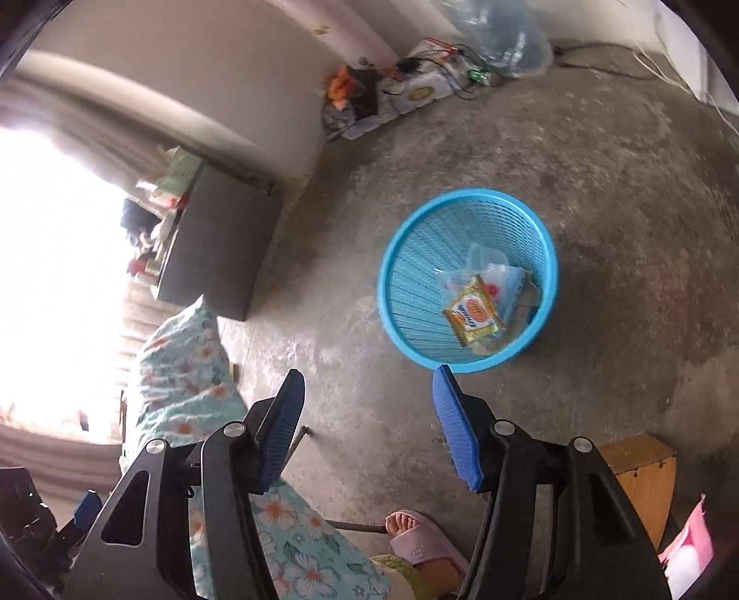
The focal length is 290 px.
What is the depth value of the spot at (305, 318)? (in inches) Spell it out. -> thirty-five inches
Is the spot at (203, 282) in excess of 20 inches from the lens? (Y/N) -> Y
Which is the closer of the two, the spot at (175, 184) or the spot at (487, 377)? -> the spot at (487, 377)
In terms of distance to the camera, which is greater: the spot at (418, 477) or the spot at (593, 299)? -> the spot at (418, 477)
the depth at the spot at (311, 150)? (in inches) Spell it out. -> forty-three inches
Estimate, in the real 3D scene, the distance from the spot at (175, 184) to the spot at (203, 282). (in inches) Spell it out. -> seventeen inches
